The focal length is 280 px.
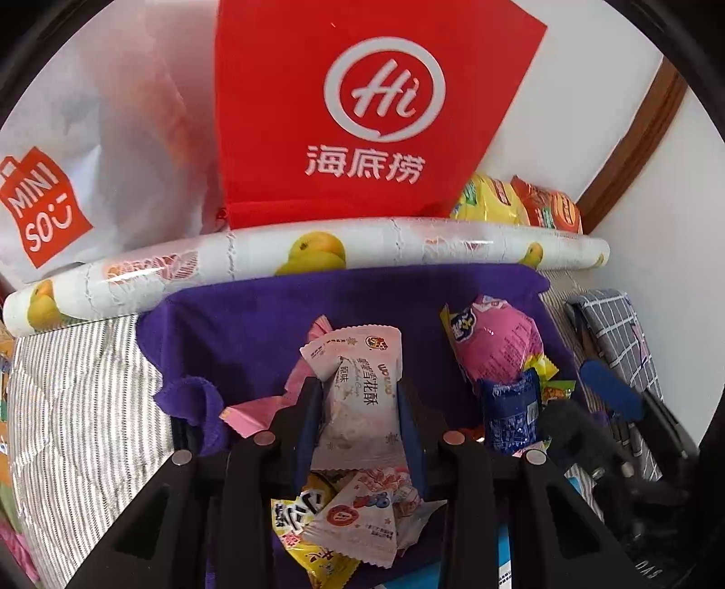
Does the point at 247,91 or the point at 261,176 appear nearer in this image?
the point at 247,91

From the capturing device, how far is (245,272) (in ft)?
0.581

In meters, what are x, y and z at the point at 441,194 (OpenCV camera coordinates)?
(0.080, -0.114, 0.240)

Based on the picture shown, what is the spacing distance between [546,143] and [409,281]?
386 millimetres

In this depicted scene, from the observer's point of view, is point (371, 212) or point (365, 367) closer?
point (365, 367)

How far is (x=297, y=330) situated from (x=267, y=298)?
0.106ft

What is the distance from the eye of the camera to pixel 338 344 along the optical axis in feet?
0.427

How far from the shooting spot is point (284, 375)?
0.613 ft

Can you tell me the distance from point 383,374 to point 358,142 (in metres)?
0.164

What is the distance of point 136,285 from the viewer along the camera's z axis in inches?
5.85

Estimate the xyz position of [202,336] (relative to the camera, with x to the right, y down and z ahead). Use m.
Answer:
(-0.107, 0.015, 0.171)

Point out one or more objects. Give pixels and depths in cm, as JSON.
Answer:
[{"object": "fruit-printed roll", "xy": [316, 253], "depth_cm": 18.8}, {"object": "white nougat packet", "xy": [357, 399], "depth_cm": 11.1}, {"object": "purple cloth", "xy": [254, 317], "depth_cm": 19.0}]

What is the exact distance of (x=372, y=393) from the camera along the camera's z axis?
0.113 metres

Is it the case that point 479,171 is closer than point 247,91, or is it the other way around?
point 247,91

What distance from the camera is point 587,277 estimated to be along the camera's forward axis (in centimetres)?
38.1

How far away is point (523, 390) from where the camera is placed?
14.2 cm

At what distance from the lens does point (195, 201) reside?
0.196m

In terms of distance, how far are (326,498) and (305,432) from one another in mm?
50
